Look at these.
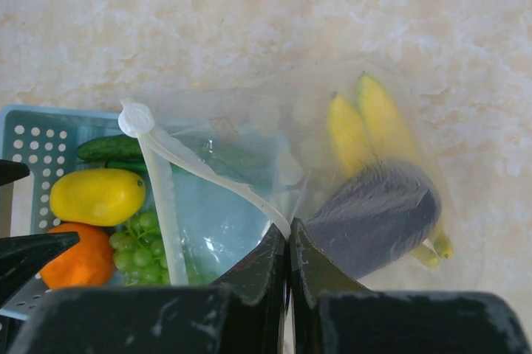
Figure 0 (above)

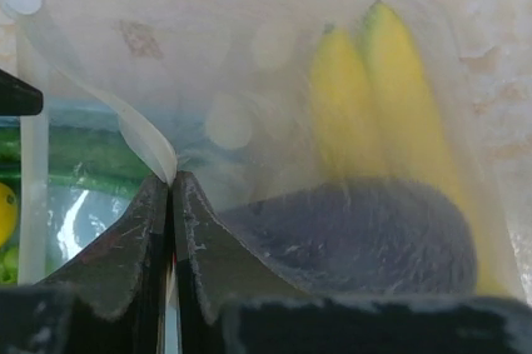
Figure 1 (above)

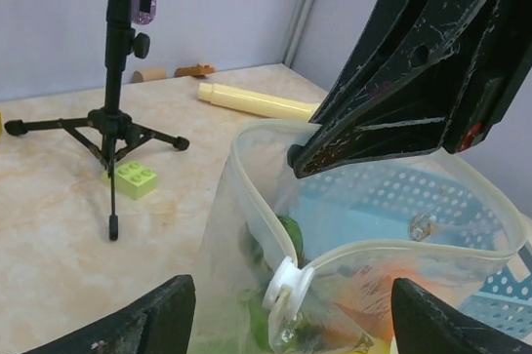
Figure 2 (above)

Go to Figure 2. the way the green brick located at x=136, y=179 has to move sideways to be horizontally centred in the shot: right.
